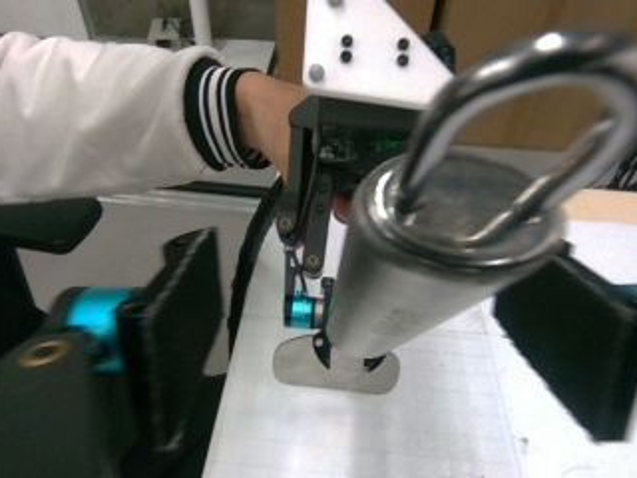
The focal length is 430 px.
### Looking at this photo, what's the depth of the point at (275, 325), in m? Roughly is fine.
about 0.44m

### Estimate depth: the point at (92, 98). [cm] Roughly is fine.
about 32cm

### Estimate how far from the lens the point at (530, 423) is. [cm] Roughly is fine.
about 37cm

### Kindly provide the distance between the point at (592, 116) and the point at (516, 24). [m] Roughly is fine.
about 0.54m

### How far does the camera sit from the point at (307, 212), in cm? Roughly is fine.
about 21cm

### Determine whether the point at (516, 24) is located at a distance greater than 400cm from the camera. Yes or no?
no

